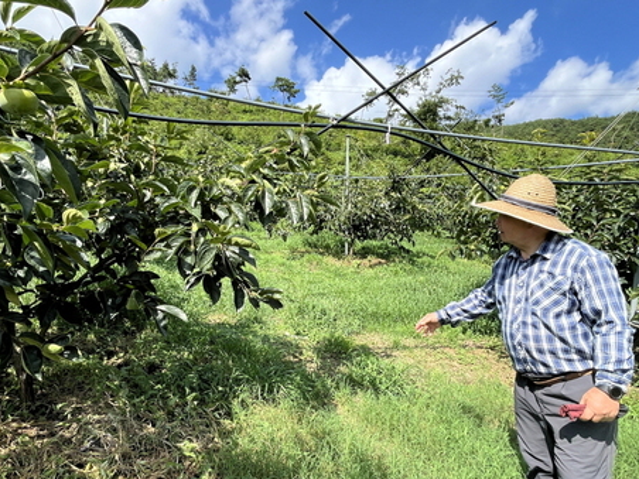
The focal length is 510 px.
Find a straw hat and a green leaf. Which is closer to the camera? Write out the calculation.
Straw hat: pixel (530, 202), depth: about 199.8 cm
Green leaf: pixel (20, 181), depth: about 108.5 cm
Comparison: 108.5 < 199.8
Closer to the camera: green leaf
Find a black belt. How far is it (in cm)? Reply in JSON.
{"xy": [554, 377], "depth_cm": 200.1}
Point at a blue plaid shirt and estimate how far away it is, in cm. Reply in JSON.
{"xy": [556, 311], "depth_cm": 193.4}
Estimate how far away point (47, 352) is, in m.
1.97
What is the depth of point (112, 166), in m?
2.33
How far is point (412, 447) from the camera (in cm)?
257.0
